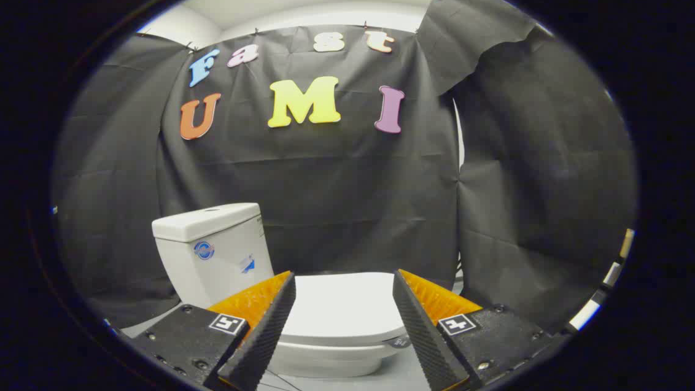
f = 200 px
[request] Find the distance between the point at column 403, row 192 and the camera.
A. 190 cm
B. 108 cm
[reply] B.
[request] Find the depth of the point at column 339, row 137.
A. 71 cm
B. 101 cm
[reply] B.
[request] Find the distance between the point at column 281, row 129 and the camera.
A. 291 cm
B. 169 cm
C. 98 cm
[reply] C.
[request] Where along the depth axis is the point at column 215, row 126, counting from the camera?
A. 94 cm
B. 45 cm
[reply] A.
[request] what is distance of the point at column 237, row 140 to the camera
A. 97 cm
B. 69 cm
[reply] A.
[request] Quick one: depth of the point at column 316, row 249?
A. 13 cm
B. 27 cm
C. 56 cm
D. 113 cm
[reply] D.
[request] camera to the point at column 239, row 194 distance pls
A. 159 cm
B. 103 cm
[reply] B.
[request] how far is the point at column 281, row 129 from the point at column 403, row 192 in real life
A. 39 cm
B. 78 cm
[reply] B.
